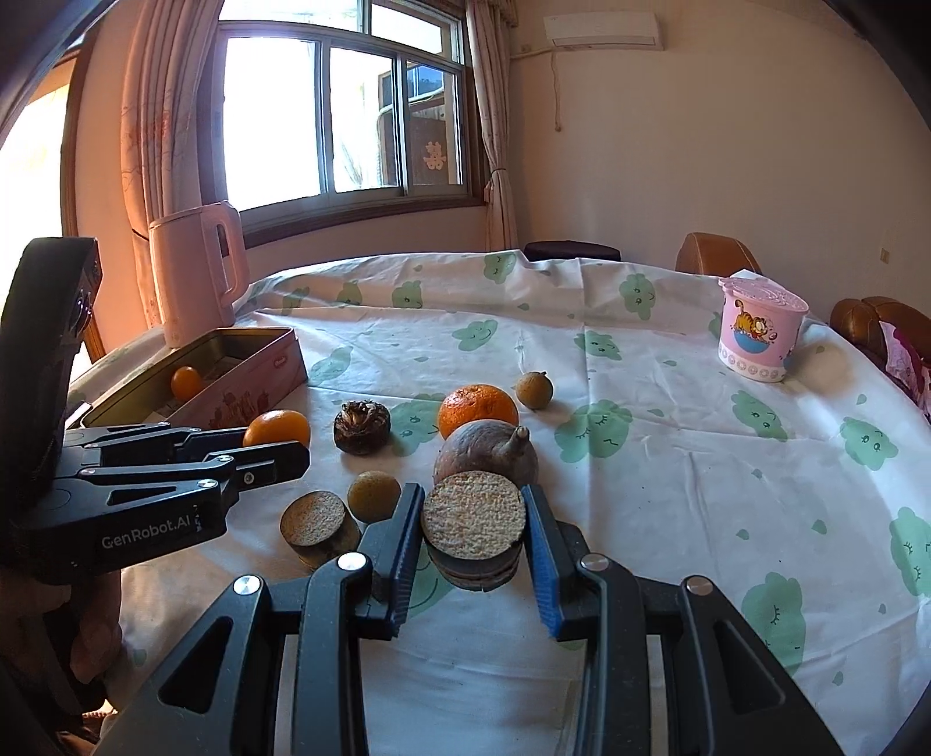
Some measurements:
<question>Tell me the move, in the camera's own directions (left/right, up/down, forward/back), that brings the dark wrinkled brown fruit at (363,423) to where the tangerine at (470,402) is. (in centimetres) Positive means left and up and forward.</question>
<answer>[-6.4, 1.3, -1.3]</answer>
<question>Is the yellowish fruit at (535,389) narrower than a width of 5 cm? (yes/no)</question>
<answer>Yes</answer>
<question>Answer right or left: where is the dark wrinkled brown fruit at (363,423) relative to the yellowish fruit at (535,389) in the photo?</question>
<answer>left</answer>
